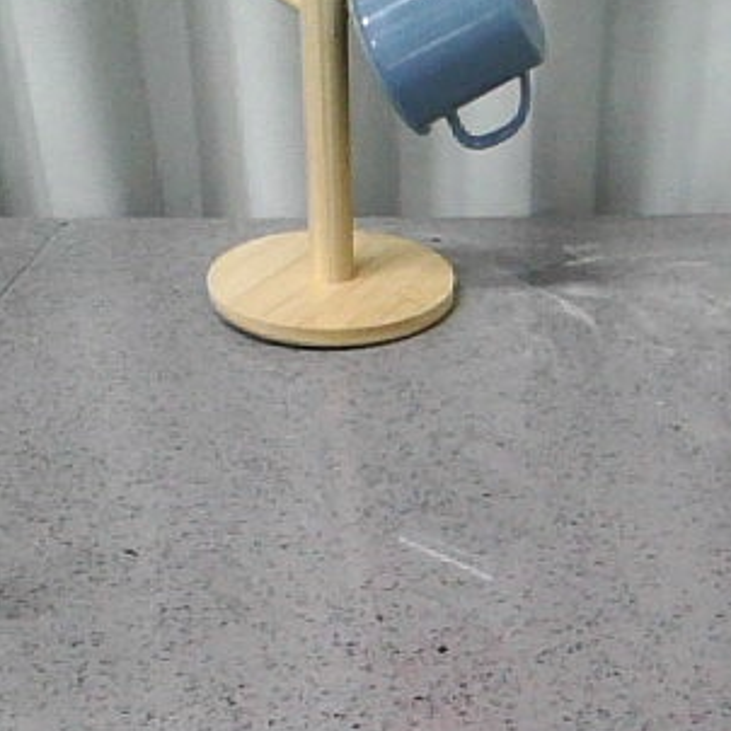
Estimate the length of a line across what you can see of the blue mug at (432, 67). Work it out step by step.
Physical size ≈ 7.0 cm
Endpoints: (376, 67), (531, 67)
Apparent size = 531 - 376 = 155 px
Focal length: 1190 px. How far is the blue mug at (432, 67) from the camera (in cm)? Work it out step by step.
Distance from the camera = focal length · physical size / apparent size = 1190 · 7.0 / 155 = 53.7 cm
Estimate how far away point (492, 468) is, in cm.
47.4
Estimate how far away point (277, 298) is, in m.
0.584
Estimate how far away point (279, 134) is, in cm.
71.2
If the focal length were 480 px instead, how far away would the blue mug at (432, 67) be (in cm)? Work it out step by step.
Distance from the camera = focal length · physical size / apparent size = 480 · 7.0 / 155 = 21.7 cm
